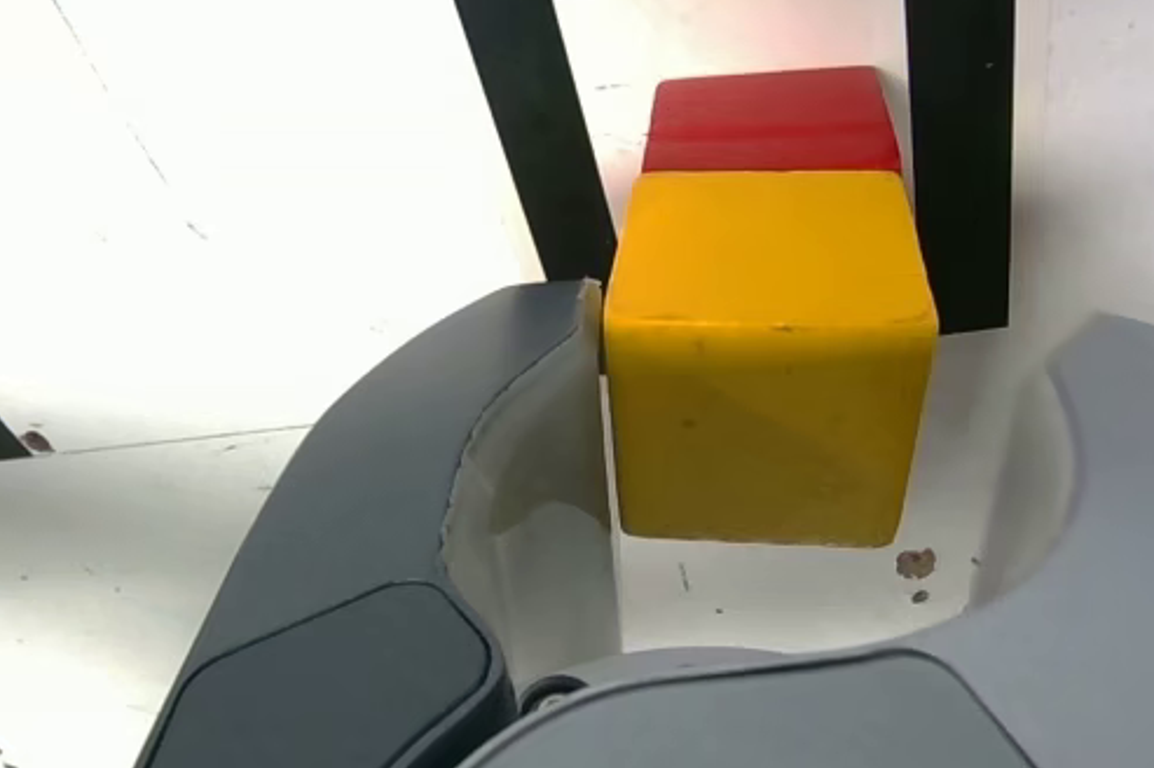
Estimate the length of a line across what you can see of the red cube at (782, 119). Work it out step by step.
Actual size ≈ 4.0 cm
Edges: (651, 119), (890, 119)
Size in pixels = 890 − 651 = 239 px
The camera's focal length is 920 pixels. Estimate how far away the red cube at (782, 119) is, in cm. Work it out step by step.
Distance = focal length × actual size ÷ size in pixels = 920 × 4.0 ÷ 239 = 15.4 cm
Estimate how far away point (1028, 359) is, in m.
0.20
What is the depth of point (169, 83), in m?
0.19
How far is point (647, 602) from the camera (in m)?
0.27
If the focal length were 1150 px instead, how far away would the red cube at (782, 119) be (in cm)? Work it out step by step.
Distance = focal length × actual size ÷ size in pixels = 1150 × 4.0 ÷ 239 = 19.2 cm
